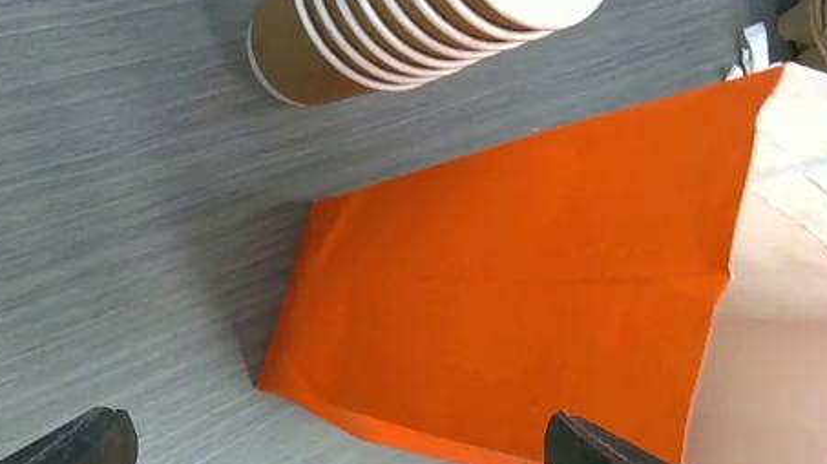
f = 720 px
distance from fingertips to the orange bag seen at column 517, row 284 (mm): 103
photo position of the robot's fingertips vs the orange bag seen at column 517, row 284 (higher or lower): lower
